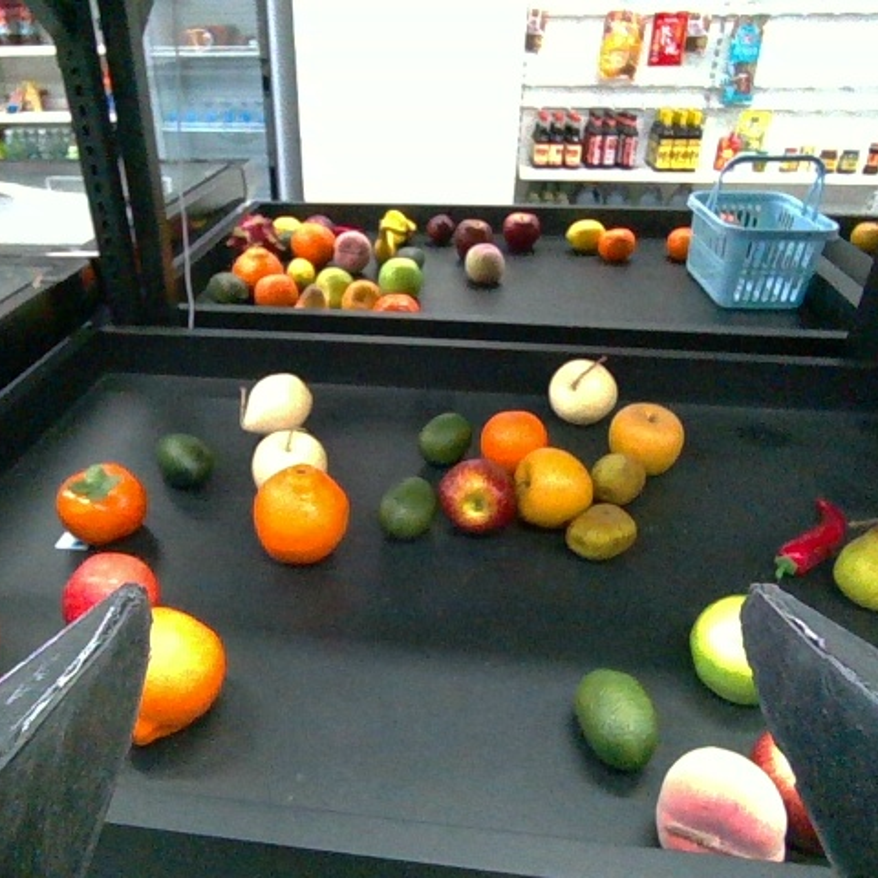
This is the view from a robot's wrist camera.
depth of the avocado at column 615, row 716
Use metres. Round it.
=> ~0.52 m
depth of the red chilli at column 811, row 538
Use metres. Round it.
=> ~0.72 m
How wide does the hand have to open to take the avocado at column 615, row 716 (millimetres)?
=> ~54 mm
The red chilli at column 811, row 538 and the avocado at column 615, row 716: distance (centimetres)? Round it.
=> ~34 cm
